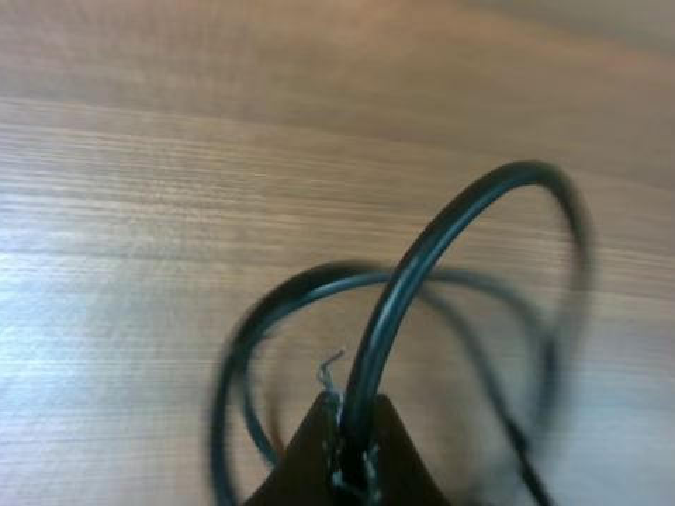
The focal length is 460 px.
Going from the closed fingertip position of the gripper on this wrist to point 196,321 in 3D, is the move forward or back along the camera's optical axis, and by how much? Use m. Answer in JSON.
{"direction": "forward", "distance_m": 0.114}

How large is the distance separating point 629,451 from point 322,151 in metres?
0.226

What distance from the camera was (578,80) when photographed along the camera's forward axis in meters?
0.276

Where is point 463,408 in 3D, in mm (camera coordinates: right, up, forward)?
(62, -77, 222)

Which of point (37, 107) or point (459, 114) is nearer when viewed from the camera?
point (37, 107)

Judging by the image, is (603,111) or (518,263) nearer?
(518,263)

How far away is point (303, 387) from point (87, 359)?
9.3 cm

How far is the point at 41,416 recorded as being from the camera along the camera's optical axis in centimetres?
19.0

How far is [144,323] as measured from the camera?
0.204 m

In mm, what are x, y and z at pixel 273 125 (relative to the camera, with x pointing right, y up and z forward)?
(-32, 65, 234)

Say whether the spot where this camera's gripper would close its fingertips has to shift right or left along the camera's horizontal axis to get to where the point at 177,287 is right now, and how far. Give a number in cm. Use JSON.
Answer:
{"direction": "left", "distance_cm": 7.5}

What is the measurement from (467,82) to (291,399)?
0.199 metres

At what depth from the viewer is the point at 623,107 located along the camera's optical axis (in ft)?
0.912

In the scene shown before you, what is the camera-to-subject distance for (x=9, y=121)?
0.212 metres

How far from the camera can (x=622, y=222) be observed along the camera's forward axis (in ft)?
0.854

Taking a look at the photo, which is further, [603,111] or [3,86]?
[603,111]

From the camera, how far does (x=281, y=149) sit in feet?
0.763

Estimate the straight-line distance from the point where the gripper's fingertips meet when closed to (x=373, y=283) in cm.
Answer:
13.4

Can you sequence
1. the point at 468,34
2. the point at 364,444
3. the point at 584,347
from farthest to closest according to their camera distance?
the point at 468,34, the point at 584,347, the point at 364,444

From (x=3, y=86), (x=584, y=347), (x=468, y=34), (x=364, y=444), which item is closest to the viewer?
(x=364, y=444)

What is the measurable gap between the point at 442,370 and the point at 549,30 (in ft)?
0.726

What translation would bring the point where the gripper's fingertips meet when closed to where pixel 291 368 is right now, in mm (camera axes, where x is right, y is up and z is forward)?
(-24, -20, 116)

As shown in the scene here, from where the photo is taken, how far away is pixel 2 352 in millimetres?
193

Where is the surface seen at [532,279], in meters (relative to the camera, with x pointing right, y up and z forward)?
(0.106, -0.014, 0.242)

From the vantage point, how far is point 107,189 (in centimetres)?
21.4

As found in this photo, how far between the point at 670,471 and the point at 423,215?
0.191 m

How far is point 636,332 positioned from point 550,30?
0.191m
